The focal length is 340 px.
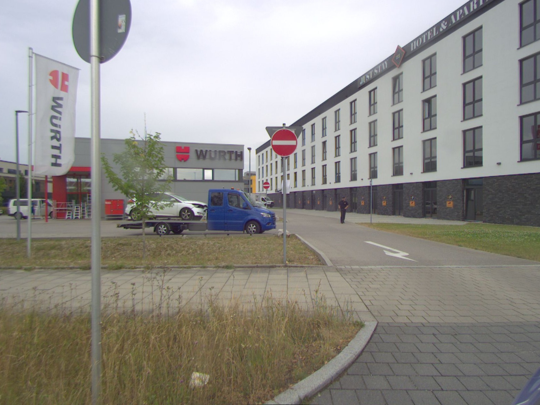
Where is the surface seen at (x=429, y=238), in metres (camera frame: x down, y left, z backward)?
(1.29, -5.99, -12.33)

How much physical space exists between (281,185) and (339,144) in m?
25.7

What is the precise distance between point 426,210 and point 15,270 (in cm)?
2659

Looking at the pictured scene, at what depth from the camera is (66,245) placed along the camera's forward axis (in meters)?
15.3

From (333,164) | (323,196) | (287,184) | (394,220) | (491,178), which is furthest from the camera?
(287,184)

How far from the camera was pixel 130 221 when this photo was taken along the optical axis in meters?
17.1

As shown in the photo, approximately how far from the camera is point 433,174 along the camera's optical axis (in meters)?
25.6

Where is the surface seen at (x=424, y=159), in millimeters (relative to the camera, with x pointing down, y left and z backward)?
(-3338, -12536, -26728)

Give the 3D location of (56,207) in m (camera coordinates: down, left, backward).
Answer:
(0.42, 19.44, -31.43)

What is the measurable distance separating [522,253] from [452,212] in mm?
17220

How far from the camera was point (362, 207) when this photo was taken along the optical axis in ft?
118

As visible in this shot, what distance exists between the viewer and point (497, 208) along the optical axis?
20.2m

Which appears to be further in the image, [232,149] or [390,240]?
[232,149]

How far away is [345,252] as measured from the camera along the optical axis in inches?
335

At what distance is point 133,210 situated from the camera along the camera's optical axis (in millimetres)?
12551

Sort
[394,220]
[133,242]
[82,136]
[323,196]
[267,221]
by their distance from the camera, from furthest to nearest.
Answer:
[323,196] → [82,136] → [394,220] → [267,221] → [133,242]

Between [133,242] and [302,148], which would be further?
[302,148]

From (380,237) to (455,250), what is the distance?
414cm

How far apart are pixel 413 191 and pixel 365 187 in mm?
7805

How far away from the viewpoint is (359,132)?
3642 cm

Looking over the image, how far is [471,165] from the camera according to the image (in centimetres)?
2208

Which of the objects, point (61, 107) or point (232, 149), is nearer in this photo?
point (61, 107)

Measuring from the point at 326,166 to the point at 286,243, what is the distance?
35677 mm
